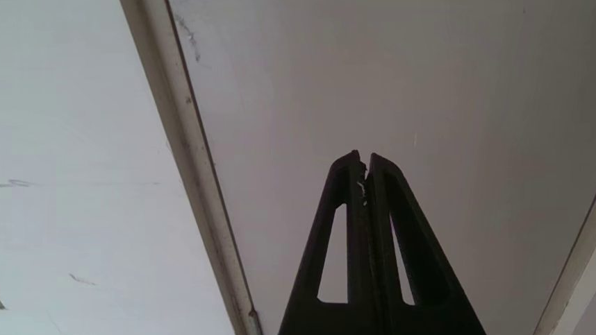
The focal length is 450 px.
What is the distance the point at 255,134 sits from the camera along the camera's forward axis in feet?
1.844

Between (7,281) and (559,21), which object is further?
(7,281)

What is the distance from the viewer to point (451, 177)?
22.50 inches

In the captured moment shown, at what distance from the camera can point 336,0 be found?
45.3 cm

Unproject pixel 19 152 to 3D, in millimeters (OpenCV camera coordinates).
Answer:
(-343, -18, 580)

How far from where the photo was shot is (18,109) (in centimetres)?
53.9

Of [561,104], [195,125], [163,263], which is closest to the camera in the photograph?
[561,104]

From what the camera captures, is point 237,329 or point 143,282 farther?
point 237,329

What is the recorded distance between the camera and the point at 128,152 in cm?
56.0

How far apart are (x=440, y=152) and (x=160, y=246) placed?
1.357ft

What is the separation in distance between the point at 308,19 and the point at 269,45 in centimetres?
5.1

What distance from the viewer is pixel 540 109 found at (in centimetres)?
50.0

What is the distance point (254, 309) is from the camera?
2.623 ft

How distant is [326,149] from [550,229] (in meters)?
0.338

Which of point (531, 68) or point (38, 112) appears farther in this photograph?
point (38, 112)

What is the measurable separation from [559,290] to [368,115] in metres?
0.451

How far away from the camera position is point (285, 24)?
47.4 centimetres

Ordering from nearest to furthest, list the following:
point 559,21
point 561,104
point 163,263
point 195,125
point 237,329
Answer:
point 559,21 → point 561,104 → point 195,125 → point 163,263 → point 237,329

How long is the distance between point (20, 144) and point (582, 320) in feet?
2.751

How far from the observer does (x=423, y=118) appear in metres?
0.523

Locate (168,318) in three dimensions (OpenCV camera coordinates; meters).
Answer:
(-0.222, 0.263, 0.786)

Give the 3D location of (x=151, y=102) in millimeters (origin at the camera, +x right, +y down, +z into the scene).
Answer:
(-159, -71, 511)

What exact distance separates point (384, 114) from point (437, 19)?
4.74 inches
